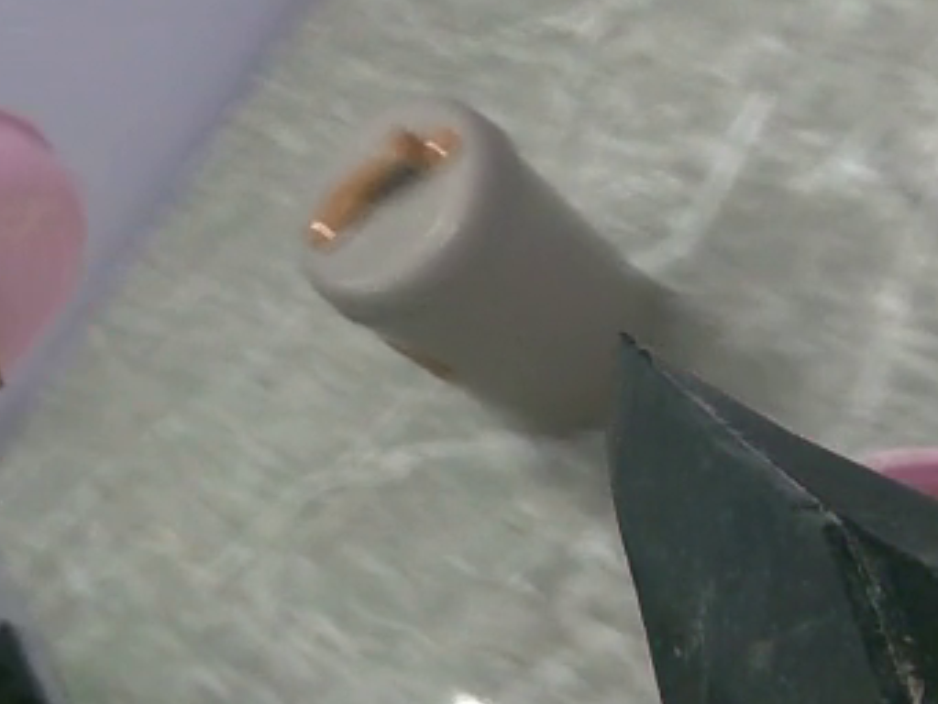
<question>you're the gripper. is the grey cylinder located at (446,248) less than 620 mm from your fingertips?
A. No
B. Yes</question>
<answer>B</answer>
